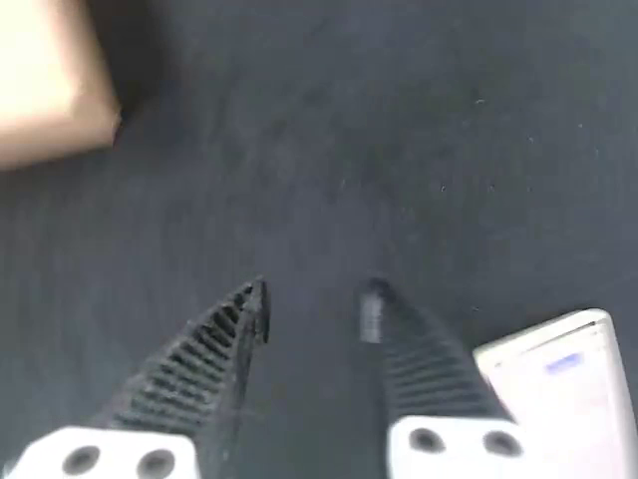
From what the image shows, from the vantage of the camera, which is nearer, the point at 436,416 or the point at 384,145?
the point at 436,416

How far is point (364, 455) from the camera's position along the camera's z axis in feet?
0.734

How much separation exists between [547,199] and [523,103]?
0.049m

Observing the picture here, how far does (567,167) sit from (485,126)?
0.161 ft

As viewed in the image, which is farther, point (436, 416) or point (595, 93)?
point (595, 93)

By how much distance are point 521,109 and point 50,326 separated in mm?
241

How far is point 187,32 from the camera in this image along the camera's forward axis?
19.9cm

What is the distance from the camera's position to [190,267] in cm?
20.4

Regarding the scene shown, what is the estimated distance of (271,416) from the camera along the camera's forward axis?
0.215m

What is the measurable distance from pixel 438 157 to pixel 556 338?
0.360 feet

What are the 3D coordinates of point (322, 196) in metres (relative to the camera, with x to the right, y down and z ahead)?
(0.004, -0.017, 0.211)

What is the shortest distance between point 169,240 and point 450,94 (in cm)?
14.9

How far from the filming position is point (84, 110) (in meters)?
0.155

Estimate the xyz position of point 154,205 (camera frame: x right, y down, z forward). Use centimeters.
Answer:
(-7.0, -1.3, 20.0)

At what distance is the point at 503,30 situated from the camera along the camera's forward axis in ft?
0.732

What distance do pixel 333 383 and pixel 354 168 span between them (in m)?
0.104

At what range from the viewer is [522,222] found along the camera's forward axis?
8.96 inches

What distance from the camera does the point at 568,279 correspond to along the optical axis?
0.234 m

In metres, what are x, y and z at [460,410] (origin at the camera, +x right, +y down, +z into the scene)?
(0.027, 0.033, 0.085)

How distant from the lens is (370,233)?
0.216 meters
